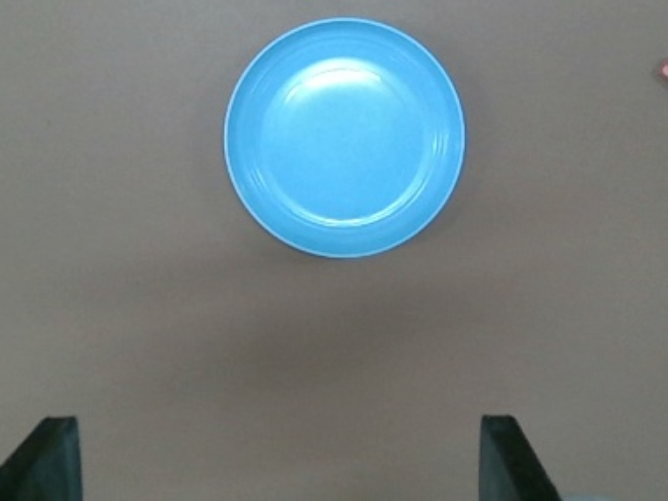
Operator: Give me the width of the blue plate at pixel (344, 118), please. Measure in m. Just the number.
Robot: 0.197
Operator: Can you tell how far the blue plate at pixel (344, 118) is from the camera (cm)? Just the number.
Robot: 57.3
